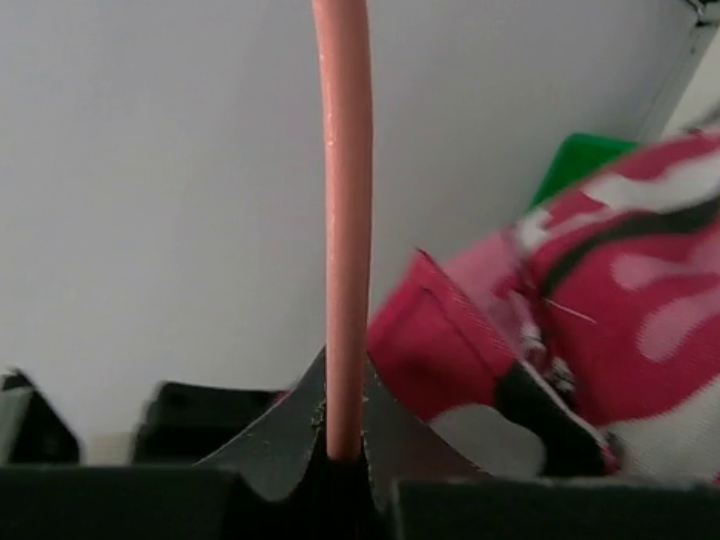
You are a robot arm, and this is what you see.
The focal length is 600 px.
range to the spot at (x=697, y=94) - 65 cm
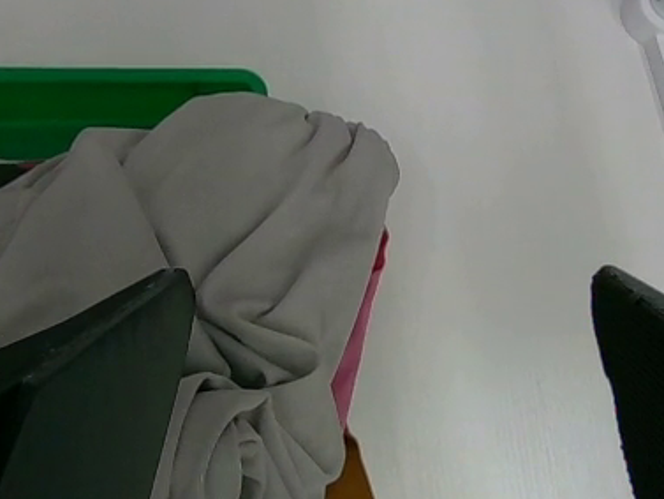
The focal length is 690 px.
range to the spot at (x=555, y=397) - 52 cm
